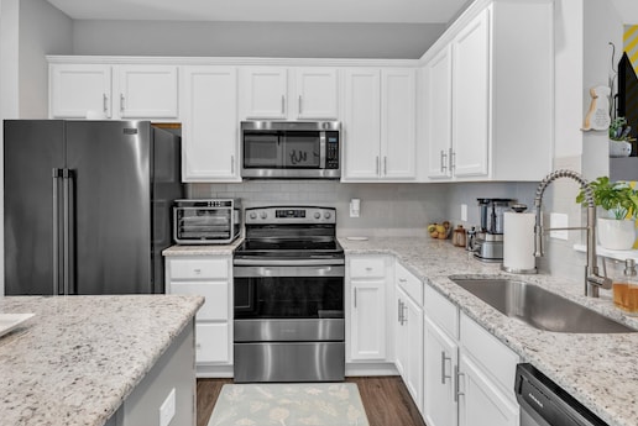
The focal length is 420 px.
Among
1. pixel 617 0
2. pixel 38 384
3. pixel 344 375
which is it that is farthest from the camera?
pixel 344 375

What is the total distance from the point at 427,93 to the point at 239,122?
1416 millimetres

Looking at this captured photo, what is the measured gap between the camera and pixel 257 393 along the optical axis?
275 cm

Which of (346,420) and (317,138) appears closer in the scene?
(346,420)

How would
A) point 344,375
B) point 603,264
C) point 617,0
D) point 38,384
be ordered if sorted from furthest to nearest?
point 344,375 > point 617,0 > point 603,264 > point 38,384

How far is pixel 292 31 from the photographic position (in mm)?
3534

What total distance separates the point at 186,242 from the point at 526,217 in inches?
87.7

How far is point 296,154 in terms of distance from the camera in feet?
10.3

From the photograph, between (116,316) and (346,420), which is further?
(346,420)

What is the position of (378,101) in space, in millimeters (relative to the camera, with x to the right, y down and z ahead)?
(459, -859, 3219)

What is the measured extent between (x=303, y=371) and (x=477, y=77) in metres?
2.15

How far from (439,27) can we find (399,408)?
9.85 feet

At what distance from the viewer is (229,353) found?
115 inches

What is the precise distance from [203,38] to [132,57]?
2.22ft

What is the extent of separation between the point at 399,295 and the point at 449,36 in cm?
166

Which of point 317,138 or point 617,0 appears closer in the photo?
point 617,0

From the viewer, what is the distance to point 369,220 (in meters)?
3.62

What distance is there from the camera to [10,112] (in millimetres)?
2816

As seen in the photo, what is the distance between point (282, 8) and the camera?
128 inches

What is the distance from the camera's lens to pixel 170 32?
350 centimetres

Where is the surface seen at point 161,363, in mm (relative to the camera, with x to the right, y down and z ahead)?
(-462, 440, 1223)

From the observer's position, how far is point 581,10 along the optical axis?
189 centimetres

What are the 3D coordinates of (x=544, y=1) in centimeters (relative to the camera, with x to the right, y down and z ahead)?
(111, -104, 207)
